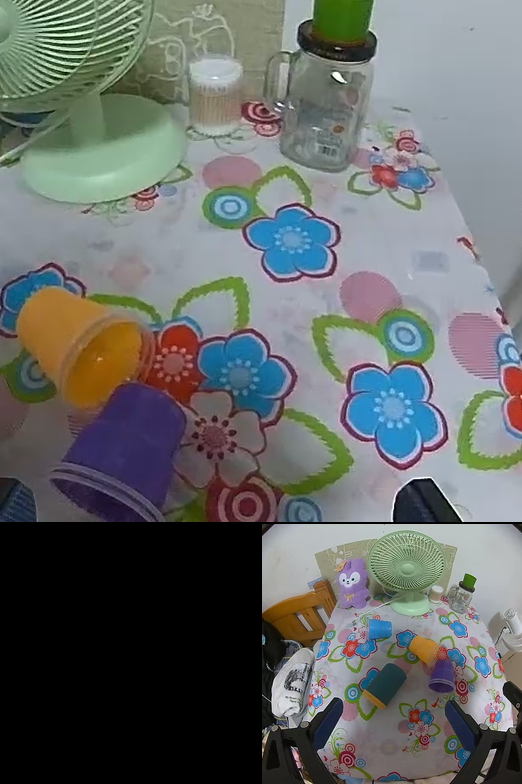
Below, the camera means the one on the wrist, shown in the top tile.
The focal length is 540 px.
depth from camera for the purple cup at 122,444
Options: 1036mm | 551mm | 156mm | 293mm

293mm

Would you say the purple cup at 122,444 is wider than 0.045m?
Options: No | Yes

Yes

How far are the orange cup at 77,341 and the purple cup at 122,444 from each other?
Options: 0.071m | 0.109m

0.071m

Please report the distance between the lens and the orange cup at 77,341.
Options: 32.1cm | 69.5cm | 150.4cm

32.1cm

